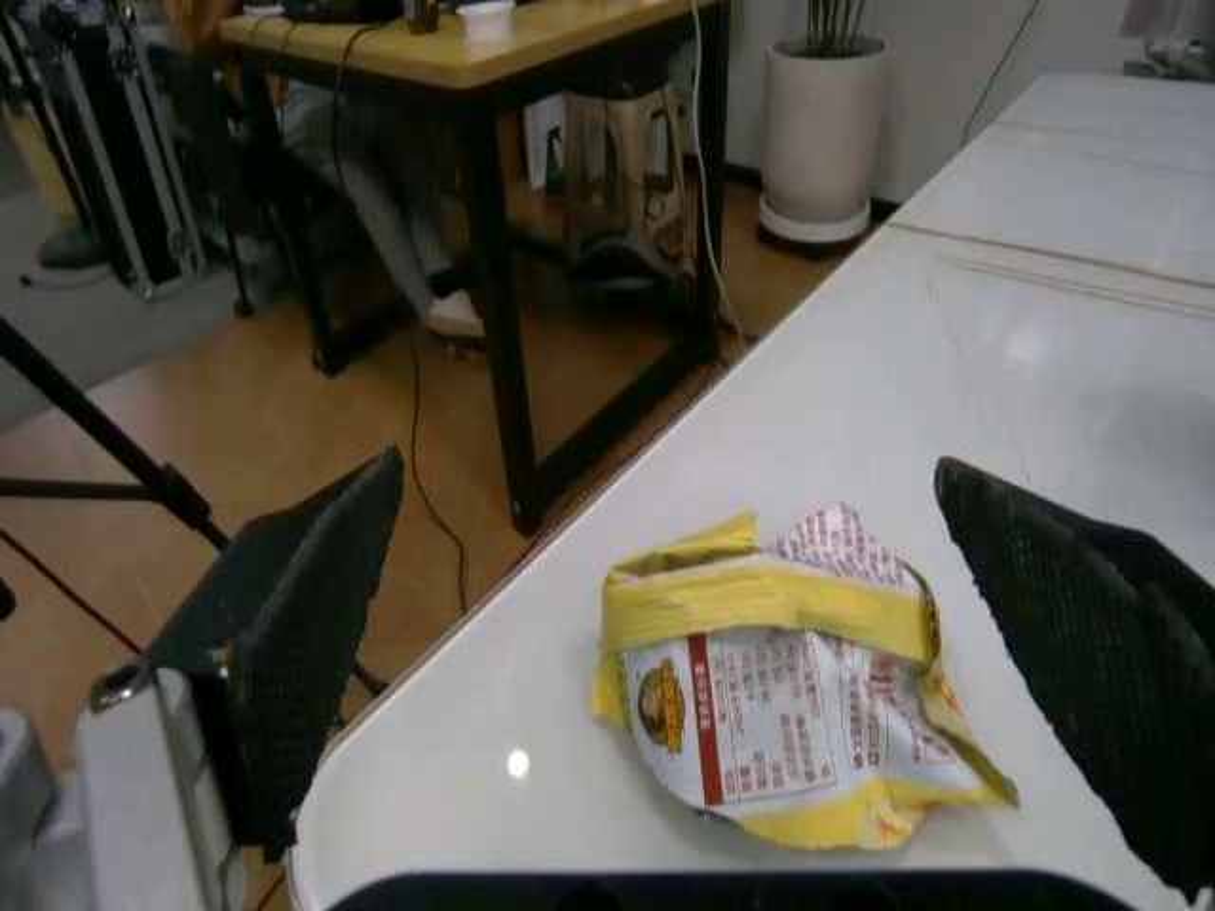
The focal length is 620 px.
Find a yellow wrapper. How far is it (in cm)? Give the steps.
Position in the image: (773, 682)
Opposite edges: (641, 751), (939, 636)
Apparent size = sqrt((939 - 641)^2 + (751 - 636)^2) = 319 px
Physical size: about 8.3 cm
Distance = focal length * physical size / apparent size = 620 * 8.3 / 319 = 16.1 cm
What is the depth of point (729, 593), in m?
0.157
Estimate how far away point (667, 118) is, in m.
2.118
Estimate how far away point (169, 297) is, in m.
2.294
